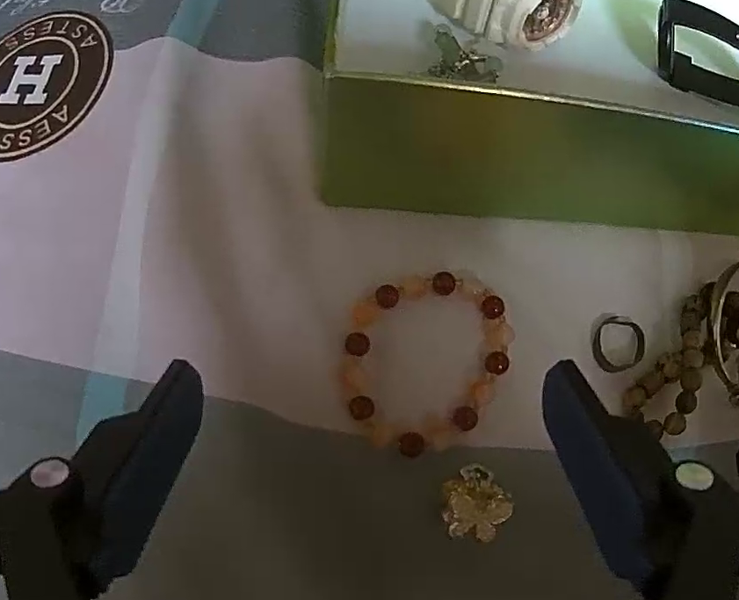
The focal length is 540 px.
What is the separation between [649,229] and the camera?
0.19m

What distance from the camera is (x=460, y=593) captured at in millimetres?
153

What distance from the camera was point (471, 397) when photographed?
0.559ft

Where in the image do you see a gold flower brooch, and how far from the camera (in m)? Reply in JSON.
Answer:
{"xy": [477, 513], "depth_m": 0.152}

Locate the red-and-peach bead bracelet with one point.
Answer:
(425, 360)

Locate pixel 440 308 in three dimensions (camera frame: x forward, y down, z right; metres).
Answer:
(0.177, 0.003, 0.023)

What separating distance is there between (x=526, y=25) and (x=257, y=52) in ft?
0.36

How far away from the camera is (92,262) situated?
171 mm

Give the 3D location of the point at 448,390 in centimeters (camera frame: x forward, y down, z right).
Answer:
(17.1, 2.9, 2.5)

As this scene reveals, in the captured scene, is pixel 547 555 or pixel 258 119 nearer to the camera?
pixel 547 555

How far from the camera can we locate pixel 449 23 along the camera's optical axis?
0.21 m

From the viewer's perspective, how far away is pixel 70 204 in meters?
0.18

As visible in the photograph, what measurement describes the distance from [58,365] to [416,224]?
5.24 inches

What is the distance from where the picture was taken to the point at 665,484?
0.245ft

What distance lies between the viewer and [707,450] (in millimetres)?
170

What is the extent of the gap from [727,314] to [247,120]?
203mm

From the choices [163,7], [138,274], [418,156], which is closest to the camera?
[418,156]

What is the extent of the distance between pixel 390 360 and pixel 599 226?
0.09 m

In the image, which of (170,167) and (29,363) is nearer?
(29,363)
